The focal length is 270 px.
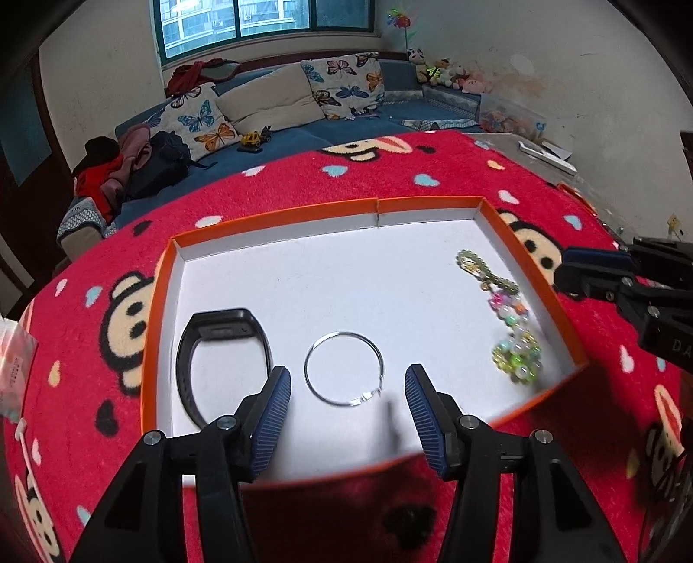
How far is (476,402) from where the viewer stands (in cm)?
15.1

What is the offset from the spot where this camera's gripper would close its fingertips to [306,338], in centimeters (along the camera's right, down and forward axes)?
(-2.7, -1.0, 4.3)

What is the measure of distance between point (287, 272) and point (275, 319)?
43 millimetres

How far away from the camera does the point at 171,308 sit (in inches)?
6.83

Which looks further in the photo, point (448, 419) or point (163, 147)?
point (163, 147)

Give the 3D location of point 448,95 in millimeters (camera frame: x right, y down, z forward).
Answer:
(759, -1542, 1440)

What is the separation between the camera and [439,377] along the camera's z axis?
0.160m

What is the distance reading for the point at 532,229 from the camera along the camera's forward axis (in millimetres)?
248

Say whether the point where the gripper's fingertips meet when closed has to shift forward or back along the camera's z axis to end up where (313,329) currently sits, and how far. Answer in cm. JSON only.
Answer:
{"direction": "forward", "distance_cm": 4.7}

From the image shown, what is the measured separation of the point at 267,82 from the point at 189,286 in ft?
5.227

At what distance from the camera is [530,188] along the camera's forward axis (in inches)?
12.04

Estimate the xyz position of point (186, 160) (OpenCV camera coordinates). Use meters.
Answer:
(-0.732, -0.641, 0.921)

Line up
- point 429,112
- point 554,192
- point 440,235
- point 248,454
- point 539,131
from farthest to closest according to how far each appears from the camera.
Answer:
point 429,112 > point 539,131 > point 554,192 > point 440,235 > point 248,454

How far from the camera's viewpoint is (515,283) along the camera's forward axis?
0.203 metres

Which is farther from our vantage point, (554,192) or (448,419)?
(554,192)

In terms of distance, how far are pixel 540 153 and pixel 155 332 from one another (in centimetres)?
71.5

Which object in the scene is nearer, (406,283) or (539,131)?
(406,283)

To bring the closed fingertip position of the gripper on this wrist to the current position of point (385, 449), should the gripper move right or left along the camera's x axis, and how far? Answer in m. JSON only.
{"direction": "right", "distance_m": 0.022}

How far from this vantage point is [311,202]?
0.854ft

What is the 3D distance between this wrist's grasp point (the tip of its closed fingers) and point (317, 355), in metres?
0.041

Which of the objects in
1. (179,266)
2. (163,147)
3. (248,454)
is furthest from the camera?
(163,147)

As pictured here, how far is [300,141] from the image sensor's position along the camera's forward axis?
1118 millimetres

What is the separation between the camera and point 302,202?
25.9 cm

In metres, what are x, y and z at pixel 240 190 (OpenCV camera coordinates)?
(-0.128, -0.132, 0.281)

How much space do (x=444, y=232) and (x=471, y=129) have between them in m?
1.613

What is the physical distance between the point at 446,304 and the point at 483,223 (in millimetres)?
116

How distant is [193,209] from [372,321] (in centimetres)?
24.9
